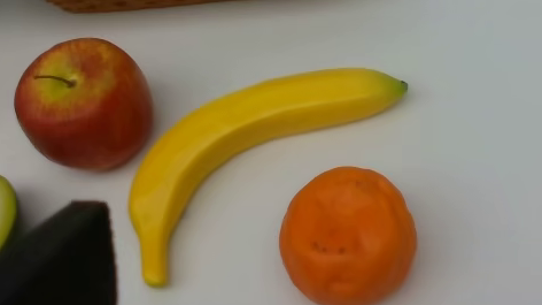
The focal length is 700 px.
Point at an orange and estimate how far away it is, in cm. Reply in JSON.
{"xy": [347, 238], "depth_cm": 35.8}
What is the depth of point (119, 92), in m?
0.433
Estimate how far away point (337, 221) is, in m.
0.364
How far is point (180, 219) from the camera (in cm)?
43.4
